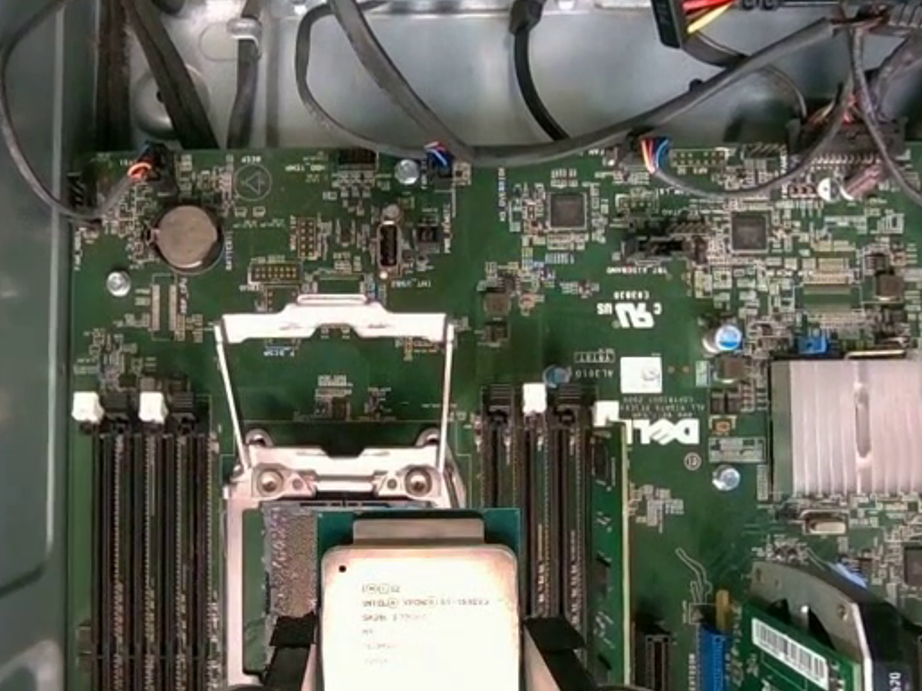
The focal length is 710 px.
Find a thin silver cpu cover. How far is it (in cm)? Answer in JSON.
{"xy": [420, 618], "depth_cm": 14.1}
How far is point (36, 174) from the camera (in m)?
0.204
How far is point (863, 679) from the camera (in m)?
0.152
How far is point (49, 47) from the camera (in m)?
0.221
